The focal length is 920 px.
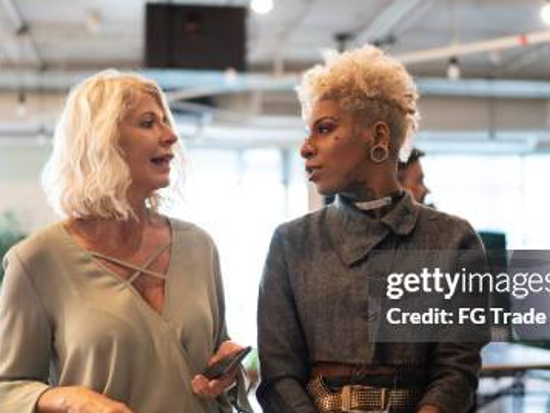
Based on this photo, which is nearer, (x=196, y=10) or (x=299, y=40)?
(x=196, y=10)

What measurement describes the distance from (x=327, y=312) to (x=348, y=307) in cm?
4

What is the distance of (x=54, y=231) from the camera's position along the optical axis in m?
1.87

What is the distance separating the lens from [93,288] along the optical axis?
1.81m

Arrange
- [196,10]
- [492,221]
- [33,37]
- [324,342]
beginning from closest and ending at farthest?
[324,342]
[196,10]
[33,37]
[492,221]

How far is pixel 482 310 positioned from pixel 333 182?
39 cm

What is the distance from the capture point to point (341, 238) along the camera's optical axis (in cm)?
185

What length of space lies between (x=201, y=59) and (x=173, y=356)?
6273 millimetres

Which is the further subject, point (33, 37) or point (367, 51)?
point (33, 37)

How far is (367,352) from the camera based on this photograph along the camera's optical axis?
1.77 metres

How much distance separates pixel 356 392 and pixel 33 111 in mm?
11178

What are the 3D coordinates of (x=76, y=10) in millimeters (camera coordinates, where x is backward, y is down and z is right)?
(-9526, -2033, -2057)

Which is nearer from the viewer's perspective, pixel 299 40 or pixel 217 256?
pixel 217 256

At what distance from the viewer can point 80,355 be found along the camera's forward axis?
1.77 metres

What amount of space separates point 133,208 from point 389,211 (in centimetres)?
54

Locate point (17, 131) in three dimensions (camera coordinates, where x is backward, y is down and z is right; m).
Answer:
(-13.17, -1.07, -3.67)

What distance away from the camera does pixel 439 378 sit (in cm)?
177

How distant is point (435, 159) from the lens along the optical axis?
1529 centimetres

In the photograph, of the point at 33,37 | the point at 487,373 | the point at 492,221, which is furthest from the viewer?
the point at 492,221

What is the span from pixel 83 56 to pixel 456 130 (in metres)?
5.29

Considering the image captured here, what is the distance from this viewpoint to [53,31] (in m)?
10.3

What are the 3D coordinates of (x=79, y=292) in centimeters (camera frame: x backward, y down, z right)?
(-181, 17, -38)

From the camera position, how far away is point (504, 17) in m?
9.71
